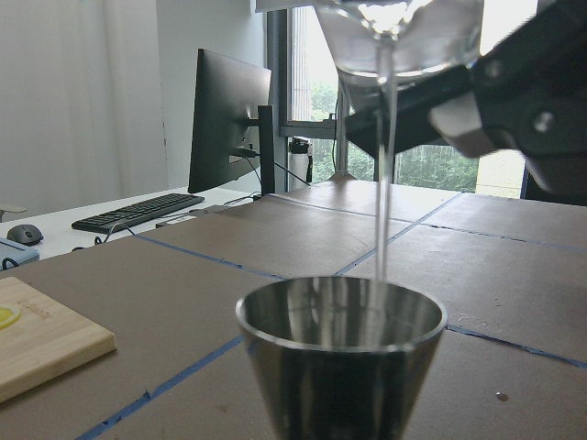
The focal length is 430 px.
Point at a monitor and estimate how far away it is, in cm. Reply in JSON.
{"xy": [229, 148], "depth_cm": 112.2}
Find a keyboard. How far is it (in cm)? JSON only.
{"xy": [143, 211], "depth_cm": 129.4}
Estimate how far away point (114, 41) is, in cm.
232.4
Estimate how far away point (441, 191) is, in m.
1.224
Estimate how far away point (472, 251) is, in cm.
72.6
